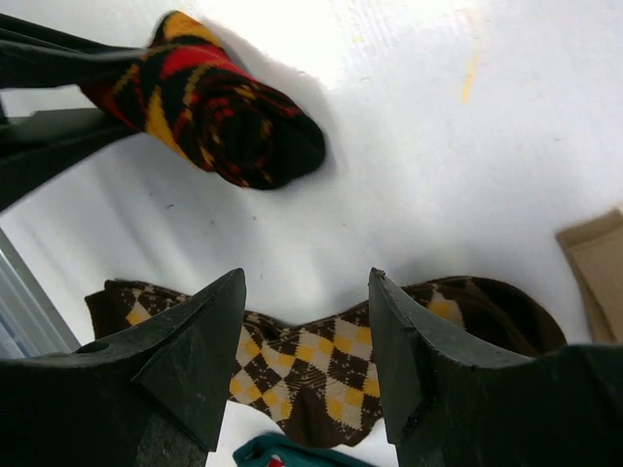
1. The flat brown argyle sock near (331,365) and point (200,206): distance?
Somewhere around 13.1 centimeters.
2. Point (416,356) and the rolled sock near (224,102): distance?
Somewhere around 12.6 centimeters.
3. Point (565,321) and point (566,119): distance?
Somewhere around 10.0 centimeters.
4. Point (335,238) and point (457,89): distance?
Somewhere around 9.9 centimeters.
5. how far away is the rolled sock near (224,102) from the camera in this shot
Estimated at 15.6 centimeters.
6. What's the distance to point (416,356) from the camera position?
7.4 centimeters.
